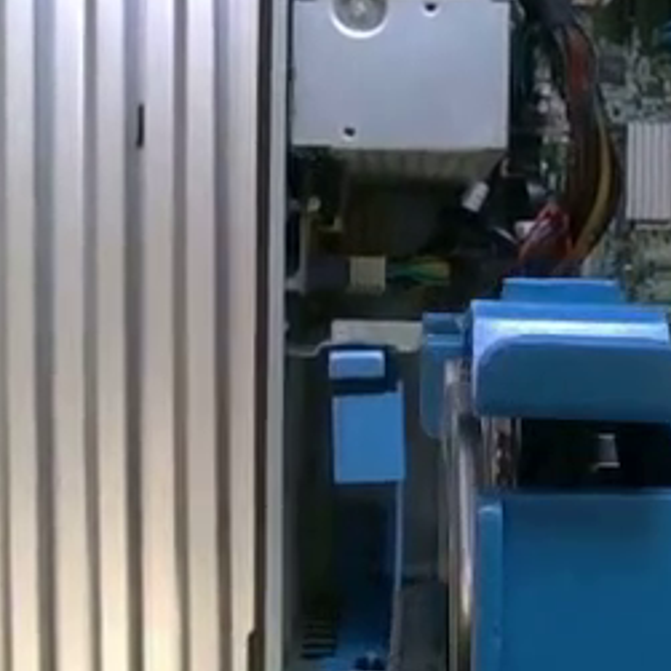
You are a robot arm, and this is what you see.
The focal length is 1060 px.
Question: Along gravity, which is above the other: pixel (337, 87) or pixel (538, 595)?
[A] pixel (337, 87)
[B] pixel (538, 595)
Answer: B

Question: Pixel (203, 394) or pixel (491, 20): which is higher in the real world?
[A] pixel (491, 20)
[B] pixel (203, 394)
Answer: A

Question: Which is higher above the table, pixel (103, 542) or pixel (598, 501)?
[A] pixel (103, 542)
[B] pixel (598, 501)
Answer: B

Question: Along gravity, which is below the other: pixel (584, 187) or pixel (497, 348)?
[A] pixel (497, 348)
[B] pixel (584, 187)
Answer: B

